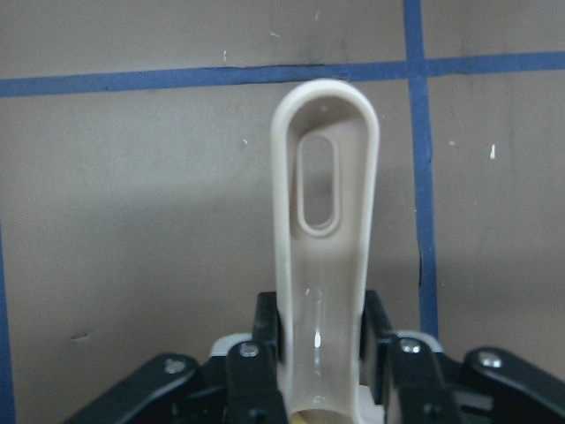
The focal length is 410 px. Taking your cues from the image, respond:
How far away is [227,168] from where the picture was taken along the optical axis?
0.738 feet

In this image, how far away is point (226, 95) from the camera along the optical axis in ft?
0.73

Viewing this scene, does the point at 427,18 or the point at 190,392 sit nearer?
the point at 190,392

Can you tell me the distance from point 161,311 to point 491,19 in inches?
9.45

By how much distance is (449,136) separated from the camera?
22.5 centimetres

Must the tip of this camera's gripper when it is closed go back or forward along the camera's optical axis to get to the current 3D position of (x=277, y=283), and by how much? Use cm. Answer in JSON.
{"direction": "back", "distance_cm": 2.1}

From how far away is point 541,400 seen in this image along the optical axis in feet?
0.28

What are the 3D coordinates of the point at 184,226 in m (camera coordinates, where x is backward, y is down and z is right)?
(-0.226, 0.009, -0.058)

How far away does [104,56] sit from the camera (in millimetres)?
223

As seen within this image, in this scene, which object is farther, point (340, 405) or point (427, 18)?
point (427, 18)

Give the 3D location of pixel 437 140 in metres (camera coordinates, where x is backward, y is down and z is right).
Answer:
(-0.225, -0.038, 0.081)

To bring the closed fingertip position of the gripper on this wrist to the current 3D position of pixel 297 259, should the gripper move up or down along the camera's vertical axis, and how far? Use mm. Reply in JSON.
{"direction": "up", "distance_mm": 21}

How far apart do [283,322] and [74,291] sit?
0.14 m

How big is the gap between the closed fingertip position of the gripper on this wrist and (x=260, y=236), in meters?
0.08

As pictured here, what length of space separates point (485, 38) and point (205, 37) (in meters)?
0.15

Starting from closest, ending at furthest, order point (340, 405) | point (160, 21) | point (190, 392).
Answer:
point (190, 392), point (340, 405), point (160, 21)

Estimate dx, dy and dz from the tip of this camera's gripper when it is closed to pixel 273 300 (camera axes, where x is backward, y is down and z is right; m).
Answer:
(0.013, -0.007, -0.017)

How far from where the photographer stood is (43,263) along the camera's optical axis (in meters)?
0.23

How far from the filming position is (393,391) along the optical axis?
9.0 centimetres

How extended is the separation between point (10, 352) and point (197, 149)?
15.4cm

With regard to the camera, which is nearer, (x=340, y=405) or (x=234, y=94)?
(x=340, y=405)

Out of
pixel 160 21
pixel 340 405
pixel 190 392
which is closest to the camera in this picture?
pixel 190 392

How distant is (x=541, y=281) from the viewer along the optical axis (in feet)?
0.74

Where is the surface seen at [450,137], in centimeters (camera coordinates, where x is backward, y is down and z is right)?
(-22.5, -4.0, 8.8)

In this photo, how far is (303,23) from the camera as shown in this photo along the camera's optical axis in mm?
223

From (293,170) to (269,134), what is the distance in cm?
9.2
